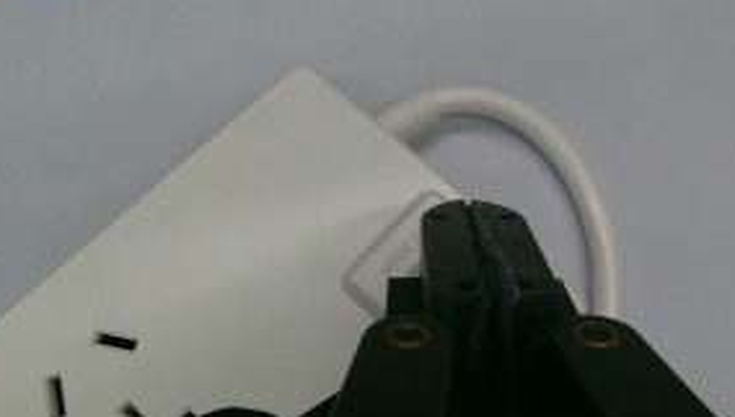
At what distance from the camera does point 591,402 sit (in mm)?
60

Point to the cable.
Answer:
(555, 154)

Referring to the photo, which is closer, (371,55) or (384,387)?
(384,387)

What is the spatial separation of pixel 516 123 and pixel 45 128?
4.83 inches

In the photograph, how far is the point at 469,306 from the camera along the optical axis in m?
0.080

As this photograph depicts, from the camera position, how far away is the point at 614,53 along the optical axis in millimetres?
163

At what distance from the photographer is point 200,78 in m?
0.161

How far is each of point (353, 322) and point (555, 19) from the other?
0.372ft

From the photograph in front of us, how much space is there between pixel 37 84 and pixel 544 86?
0.137 metres

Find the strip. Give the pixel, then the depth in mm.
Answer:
[203,312], 113 mm

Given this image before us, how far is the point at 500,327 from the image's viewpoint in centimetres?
7.9

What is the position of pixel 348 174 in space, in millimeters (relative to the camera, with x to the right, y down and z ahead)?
(-4, -7, 124)

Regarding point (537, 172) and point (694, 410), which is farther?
point (537, 172)

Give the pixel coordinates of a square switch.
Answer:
(381, 270)

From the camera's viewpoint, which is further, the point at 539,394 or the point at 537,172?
the point at 537,172

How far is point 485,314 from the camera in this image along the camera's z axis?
0.264ft

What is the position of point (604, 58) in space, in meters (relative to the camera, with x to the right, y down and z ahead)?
(0.070, -0.044, 0.162)

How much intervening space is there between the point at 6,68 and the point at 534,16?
0.147 meters

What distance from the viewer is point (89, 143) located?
154 millimetres

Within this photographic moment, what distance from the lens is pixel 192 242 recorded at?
119 mm
